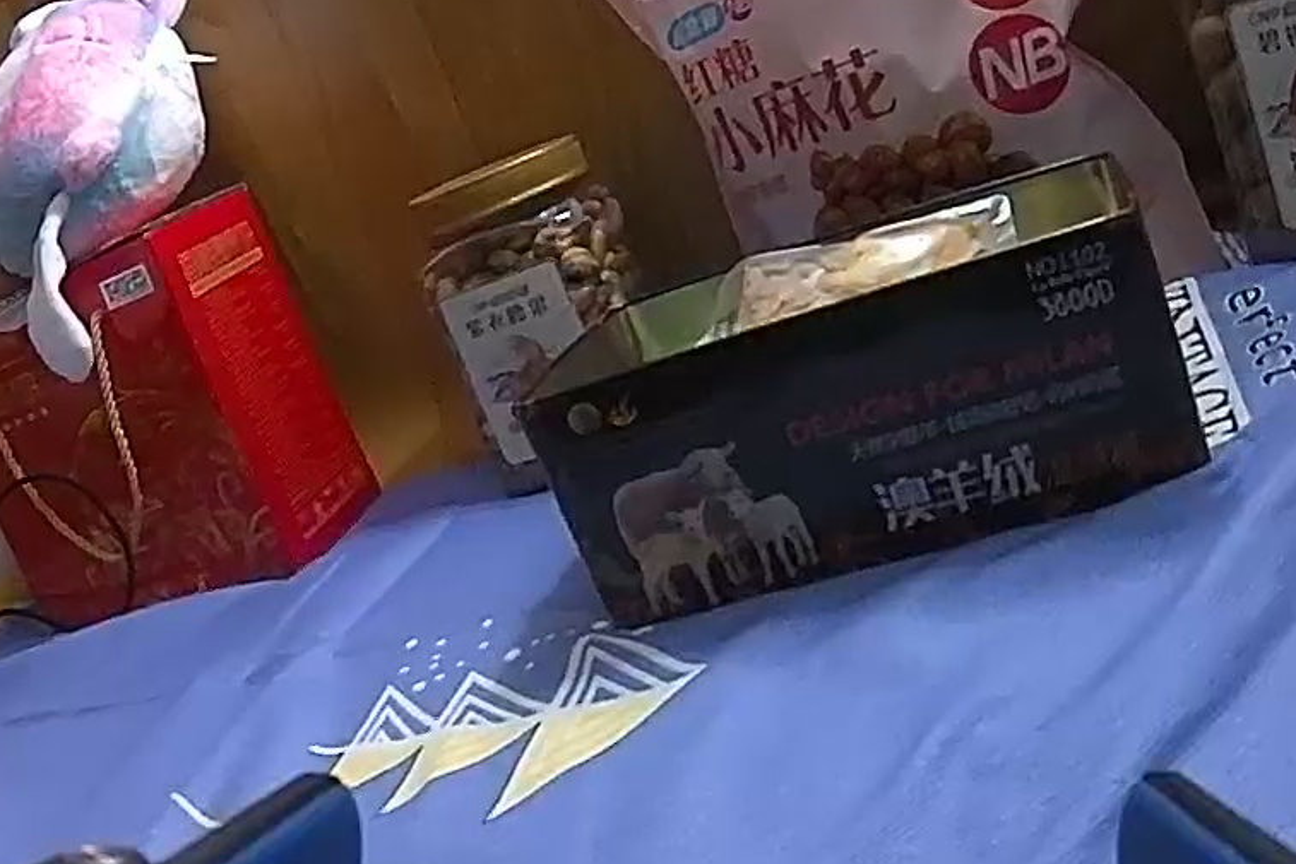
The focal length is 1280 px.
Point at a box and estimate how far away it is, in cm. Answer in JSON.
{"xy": [981, 365], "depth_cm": 37.2}
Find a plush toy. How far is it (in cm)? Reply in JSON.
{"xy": [86, 141], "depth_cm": 56.3}
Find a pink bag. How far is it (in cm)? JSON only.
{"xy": [867, 47], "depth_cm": 53.9}
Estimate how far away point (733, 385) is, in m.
0.390
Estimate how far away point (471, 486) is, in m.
0.665
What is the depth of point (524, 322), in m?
0.598
